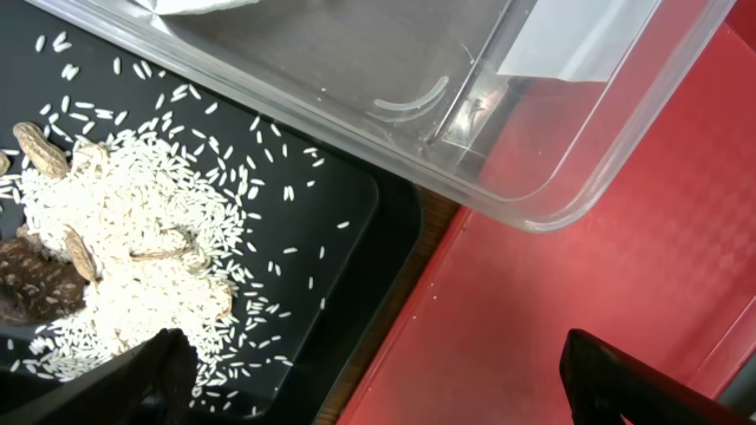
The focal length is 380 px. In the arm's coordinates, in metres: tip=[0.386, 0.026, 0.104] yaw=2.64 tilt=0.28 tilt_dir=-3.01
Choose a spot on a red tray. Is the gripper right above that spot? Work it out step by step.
Red tray: at (639, 276)
Where the gripper would land: (327, 218)
Offset right in the image ≈ 0.218 m
Offset up in the image ≈ -0.058 m
Image right, in the arm's axes = (cos(yaw), sin(yaw)) = (cos(2.64), sin(2.64)) = (-0.877, 0.481)
Image up, in the arm's axes = (-sin(yaw), cos(yaw)) = (-0.481, -0.877)
Move = offset right × image right + offset up × image up = 0.218 × (-0.877, 0.481) + (-0.058) × (-0.481, -0.877) = (-0.163, 0.156) m
Target = tip + move = (0.386, 0.026) + (-0.163, 0.156) = (0.223, 0.182) m
Distance to move = √((-0.163)² + 0.156²) = 0.226 m
Lined up (within 0.02 m)? 0.226 ≥ 0.02, so no
